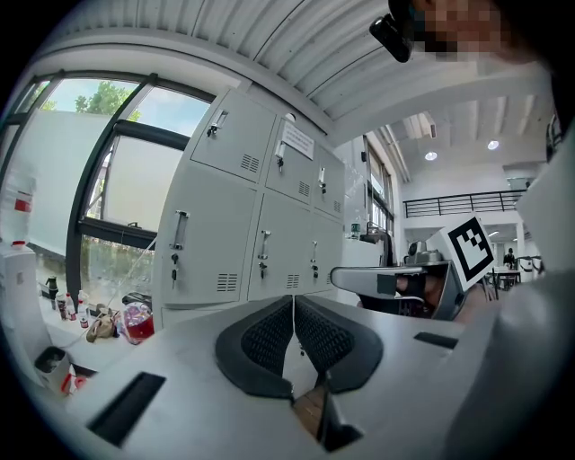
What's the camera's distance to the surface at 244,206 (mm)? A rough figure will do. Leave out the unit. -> 473
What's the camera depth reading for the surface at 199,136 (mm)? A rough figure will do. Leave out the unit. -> 370
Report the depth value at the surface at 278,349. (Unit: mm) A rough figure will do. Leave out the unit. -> 77
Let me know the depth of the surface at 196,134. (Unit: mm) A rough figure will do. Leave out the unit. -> 364
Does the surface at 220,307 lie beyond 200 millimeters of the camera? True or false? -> True
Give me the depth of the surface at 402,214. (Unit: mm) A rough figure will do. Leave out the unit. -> 4967
